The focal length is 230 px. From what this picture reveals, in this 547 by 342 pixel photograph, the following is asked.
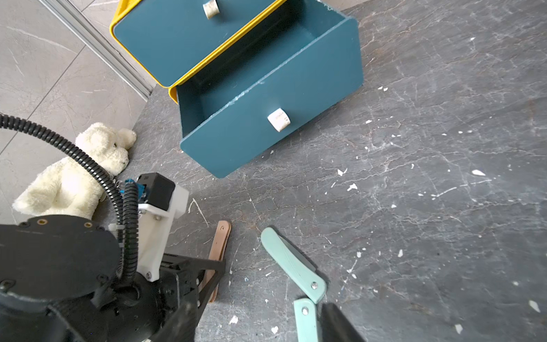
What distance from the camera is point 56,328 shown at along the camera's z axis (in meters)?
0.106

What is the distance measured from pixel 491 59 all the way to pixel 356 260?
0.266m

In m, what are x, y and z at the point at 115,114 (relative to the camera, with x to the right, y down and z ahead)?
(-0.470, -0.154, 0.670)

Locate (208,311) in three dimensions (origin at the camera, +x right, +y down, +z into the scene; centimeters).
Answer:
(-8.1, 16.3, 28.0)

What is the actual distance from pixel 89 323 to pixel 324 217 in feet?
0.746

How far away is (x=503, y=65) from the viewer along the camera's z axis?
0.278 metres

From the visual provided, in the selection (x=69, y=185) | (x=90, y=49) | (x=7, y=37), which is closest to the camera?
(x=69, y=185)

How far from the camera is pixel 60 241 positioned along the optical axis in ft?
0.409

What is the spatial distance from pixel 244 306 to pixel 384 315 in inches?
5.78

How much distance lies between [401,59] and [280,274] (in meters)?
0.318

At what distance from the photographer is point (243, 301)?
0.880 ft

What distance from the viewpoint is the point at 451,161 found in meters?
0.251

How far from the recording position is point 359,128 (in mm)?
317

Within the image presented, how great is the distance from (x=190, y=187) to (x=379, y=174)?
0.985 ft

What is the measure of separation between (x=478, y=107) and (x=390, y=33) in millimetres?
178

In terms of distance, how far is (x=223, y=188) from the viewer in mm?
369

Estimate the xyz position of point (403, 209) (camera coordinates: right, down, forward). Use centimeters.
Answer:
(13.3, 3.8, 24.7)

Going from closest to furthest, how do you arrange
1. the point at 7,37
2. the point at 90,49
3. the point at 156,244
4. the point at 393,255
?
the point at 156,244 < the point at 393,255 < the point at 7,37 < the point at 90,49

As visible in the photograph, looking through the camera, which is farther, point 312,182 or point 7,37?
point 7,37

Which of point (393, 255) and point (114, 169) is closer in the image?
point (393, 255)

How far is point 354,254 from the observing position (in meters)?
0.246

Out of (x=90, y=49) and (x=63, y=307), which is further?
(x=90, y=49)

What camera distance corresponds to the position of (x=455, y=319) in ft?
0.632
